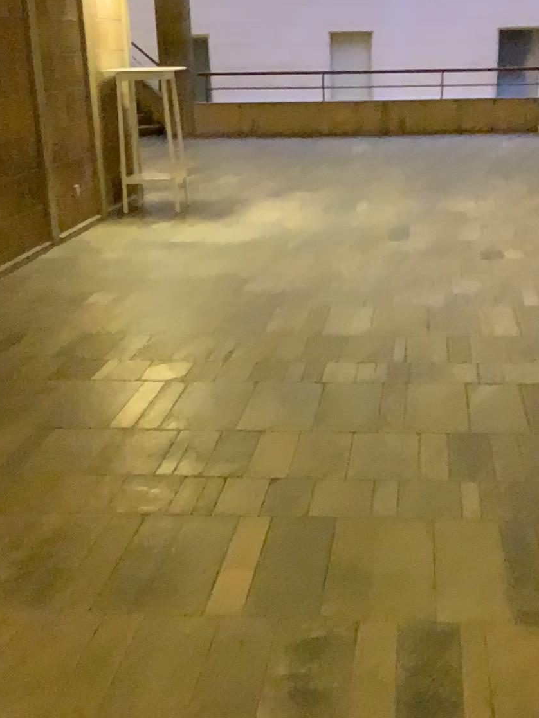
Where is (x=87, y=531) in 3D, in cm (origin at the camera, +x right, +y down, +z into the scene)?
(-55, 53, 313)

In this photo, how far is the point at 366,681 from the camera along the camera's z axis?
2.33 meters

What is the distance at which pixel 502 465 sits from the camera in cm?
349

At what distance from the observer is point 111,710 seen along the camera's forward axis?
228cm

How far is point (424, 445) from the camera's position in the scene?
3.68 metres

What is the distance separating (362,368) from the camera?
4.58m

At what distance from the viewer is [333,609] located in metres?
2.65

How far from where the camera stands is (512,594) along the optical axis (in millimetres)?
2670

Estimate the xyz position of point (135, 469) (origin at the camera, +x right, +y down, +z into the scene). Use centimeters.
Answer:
(-46, 39, 358)

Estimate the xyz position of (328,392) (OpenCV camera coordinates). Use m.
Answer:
(0.25, 0.14, 4.29)

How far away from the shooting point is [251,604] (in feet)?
8.82

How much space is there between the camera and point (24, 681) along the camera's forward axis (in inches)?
94.3
